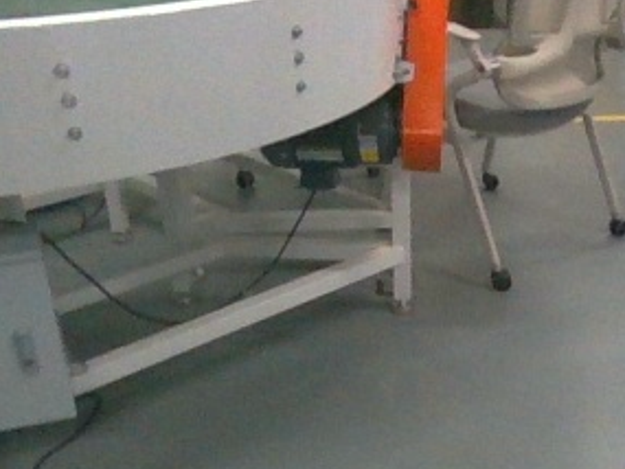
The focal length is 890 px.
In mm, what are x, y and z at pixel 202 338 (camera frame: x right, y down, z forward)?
(-221, 218, 1860)

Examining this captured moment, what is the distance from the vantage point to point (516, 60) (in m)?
2.092

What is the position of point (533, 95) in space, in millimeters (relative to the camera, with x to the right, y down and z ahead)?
(543, -340, 2166)

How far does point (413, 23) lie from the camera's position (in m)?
1.867

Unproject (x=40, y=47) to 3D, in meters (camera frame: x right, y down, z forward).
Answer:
(-0.361, -0.249, 1.297)

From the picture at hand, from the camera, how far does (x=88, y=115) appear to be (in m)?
1.351

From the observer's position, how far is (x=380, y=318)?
2184 mm

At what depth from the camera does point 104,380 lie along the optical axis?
1743mm

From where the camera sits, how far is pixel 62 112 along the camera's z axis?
1.336m

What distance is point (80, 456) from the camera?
1767 millimetres

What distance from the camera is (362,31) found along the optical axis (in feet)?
5.448

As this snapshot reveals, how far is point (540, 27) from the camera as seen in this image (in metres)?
2.084
